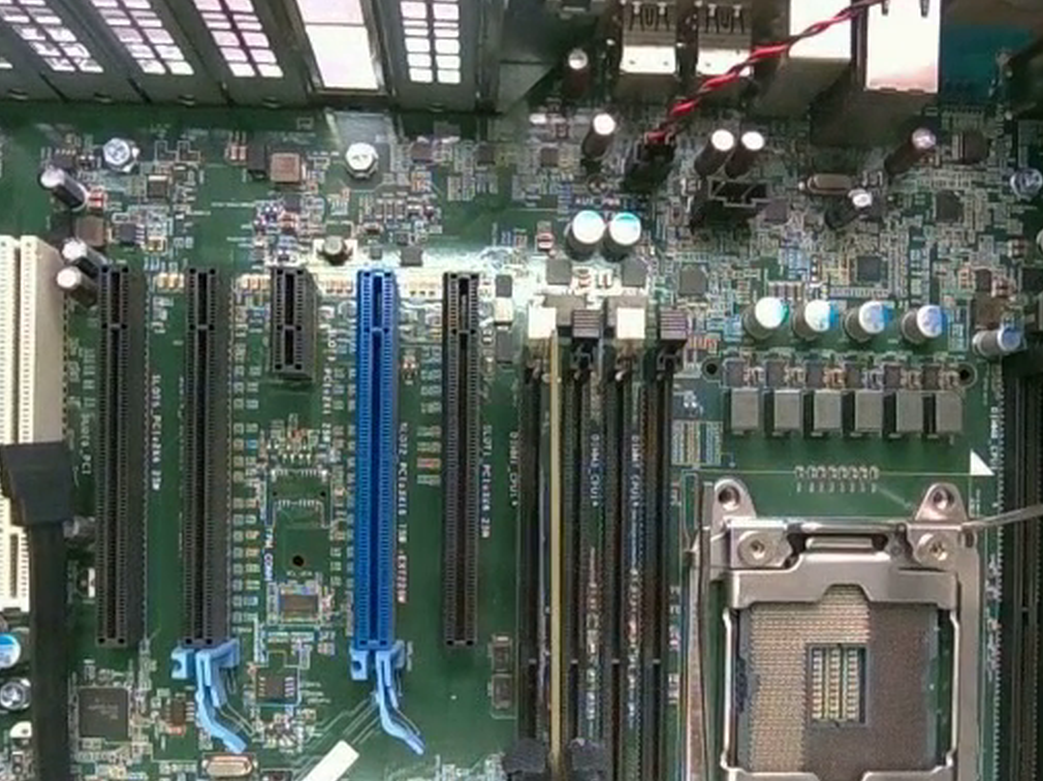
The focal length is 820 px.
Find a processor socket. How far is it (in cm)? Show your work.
Pixel: (839, 684)
Endpoints: (684, 677), (977, 683)
Span in pixels = sqrt((977 - 684)**2 + (683 - 677)**2) = 293 px
Real span ~ 7.7 cm
Distance from the camera = focal length * real span / span in pixels = 820 * 7.7 / 293 = 21.5 cm
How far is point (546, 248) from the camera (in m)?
0.20
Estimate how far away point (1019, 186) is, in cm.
20.8
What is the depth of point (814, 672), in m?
0.20
